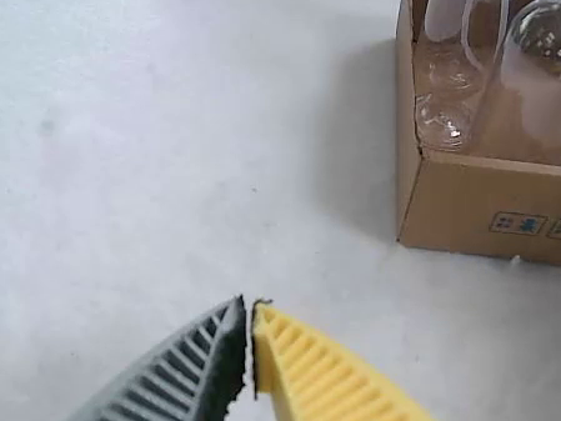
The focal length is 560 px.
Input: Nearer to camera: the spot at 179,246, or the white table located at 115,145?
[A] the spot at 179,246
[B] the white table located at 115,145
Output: A
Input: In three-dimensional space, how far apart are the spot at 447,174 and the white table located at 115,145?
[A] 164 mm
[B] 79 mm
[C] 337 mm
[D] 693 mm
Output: A
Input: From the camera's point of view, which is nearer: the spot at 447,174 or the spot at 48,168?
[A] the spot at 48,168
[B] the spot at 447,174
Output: B
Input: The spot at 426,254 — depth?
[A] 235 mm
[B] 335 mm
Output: A
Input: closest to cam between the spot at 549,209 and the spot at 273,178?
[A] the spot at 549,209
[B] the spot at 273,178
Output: A
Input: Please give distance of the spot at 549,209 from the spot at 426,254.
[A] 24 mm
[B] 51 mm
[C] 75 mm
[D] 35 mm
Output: B
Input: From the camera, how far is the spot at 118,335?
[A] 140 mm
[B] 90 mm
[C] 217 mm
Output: C
